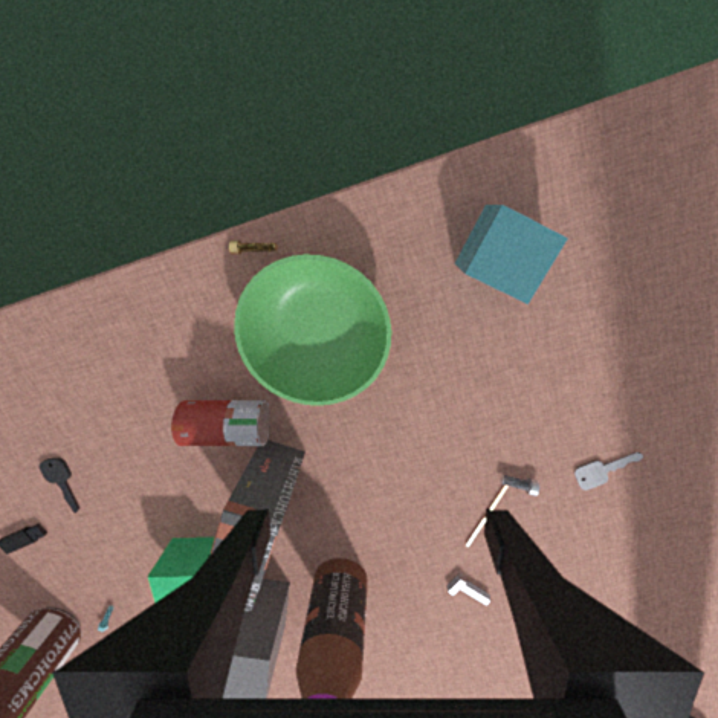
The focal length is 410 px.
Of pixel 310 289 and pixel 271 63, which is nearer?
pixel 310 289

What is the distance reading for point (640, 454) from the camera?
311 mm

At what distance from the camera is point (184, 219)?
39.58 inches

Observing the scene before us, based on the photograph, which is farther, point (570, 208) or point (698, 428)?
point (698, 428)

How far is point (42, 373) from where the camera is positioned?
325 mm

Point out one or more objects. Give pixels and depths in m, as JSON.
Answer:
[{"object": "box", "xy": [261, 492], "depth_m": 0.279}, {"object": "bolt", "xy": [240, 246], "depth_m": 0.272}, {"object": "battery", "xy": [220, 423], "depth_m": 0.293}, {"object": "bowl", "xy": [312, 330], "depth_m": 0.293}, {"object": "block", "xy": [509, 252], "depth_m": 0.227}, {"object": "bottle", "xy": [333, 631], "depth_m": 0.309}]

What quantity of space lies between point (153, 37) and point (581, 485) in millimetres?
1143

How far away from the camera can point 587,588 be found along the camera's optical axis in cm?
36.4

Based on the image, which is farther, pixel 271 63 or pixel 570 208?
pixel 271 63

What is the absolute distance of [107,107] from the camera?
0.929 metres

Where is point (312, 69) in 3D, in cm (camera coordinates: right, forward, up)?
(-10.0, 87.0, 63.0)

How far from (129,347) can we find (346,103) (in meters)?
0.815

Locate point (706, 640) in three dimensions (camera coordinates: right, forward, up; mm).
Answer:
(319, 377, -257)

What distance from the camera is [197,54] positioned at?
2.877 ft

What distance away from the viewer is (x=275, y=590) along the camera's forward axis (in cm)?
37.5

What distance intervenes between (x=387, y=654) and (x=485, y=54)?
3.451ft

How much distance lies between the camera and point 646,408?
300 millimetres

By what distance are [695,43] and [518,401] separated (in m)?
1.026
